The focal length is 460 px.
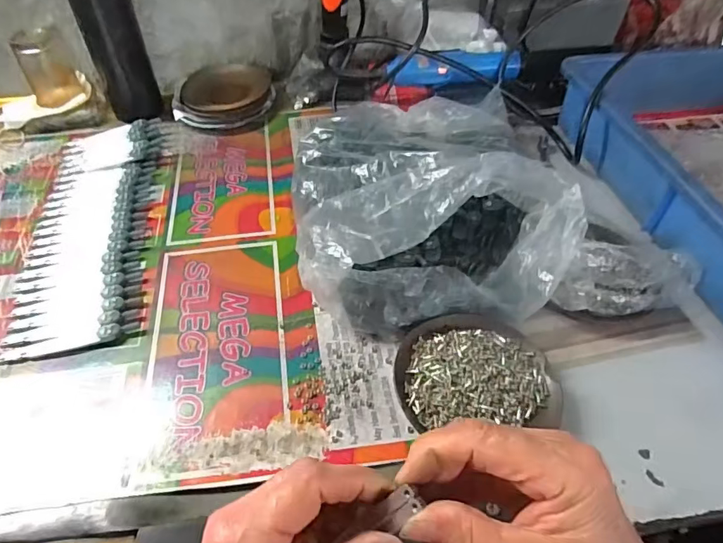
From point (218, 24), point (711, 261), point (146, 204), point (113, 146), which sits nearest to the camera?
point (711, 261)

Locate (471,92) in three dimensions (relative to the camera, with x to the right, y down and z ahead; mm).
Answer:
(133, -219, 584)

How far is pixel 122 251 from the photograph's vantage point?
0.43 m

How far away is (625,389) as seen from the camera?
0.37m

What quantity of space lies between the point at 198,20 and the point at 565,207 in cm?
50.7

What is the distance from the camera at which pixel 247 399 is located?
343 millimetres

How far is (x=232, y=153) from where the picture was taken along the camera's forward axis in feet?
1.80

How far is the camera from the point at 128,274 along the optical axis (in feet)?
1.35

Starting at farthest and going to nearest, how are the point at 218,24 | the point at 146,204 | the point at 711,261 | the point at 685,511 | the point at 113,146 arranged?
the point at 218,24
the point at 113,146
the point at 146,204
the point at 711,261
the point at 685,511

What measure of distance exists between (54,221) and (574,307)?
0.50 metres

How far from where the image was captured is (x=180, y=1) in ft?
1.86

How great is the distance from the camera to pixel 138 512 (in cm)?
28.3

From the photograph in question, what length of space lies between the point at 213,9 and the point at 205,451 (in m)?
0.54

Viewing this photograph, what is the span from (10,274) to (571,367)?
0.50m

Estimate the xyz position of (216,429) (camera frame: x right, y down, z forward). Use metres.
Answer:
(-0.104, 0.113, 0.324)

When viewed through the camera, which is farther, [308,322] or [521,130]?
[521,130]

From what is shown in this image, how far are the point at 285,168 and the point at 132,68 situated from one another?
23.3 centimetres

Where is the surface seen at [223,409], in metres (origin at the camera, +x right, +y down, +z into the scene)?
(-0.102, 0.102, 0.336)

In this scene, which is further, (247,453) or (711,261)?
(711,261)

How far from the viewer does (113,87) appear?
0.56 metres

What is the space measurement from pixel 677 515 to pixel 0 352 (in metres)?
0.50

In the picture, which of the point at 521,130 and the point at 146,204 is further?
the point at 521,130

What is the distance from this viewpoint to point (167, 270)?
42.3cm
